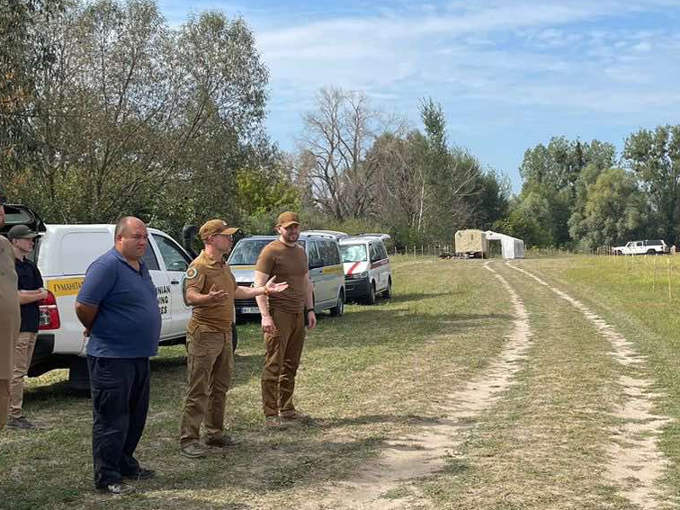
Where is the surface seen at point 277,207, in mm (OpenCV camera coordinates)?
(-3478, -2688, 59485)

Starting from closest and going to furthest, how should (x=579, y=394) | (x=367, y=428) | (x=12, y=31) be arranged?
(x=367, y=428) → (x=579, y=394) → (x=12, y=31)

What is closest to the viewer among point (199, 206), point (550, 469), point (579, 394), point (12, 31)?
point (550, 469)

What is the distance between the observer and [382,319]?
22.9 meters

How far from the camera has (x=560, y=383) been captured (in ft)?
42.7

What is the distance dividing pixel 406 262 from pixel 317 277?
4739 centimetres

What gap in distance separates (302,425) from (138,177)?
2097cm

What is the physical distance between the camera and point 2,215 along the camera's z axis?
633 centimetres

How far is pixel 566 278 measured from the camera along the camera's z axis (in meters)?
46.0

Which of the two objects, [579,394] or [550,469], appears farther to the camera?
[579,394]

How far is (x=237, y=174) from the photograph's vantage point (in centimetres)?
3403

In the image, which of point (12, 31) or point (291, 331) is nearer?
point (291, 331)

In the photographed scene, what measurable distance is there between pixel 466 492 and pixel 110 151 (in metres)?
23.6

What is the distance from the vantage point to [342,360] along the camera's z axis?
613 inches

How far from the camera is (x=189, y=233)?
2205 centimetres

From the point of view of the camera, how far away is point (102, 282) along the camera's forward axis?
312 inches

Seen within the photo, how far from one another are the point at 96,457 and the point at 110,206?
22.4 meters

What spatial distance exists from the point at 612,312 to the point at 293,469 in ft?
60.4

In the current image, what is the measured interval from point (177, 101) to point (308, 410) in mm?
21967

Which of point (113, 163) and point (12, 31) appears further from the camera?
point (113, 163)

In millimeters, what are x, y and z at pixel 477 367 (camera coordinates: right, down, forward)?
(1956, 1602, 14591)

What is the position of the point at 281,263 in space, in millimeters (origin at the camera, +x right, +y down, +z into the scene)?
(-556, 90, 10068)

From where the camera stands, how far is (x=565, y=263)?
73.2m
